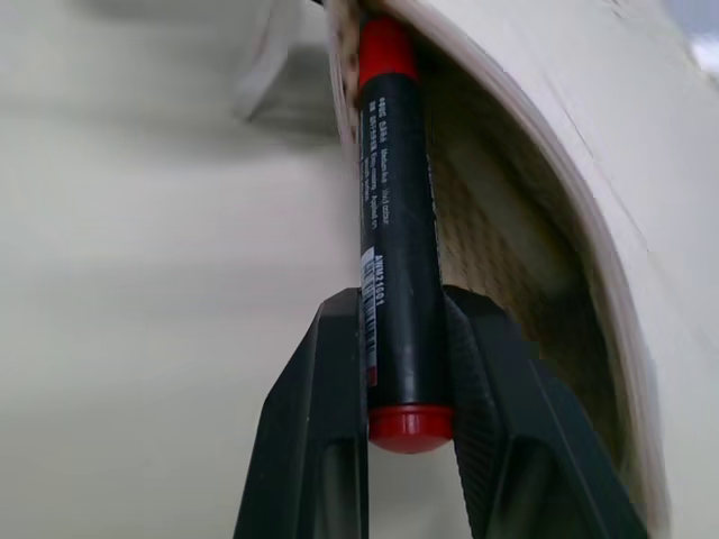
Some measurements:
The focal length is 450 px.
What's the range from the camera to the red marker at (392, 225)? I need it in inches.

approximately 3.9 inches

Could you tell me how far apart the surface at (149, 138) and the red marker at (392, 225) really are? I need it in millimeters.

approximately 89 millimeters

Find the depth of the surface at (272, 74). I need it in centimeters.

approximately 17.0 centimeters

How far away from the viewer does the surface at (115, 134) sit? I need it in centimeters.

approximately 13.4 centimeters

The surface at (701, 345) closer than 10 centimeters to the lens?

no

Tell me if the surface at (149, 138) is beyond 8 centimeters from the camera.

yes

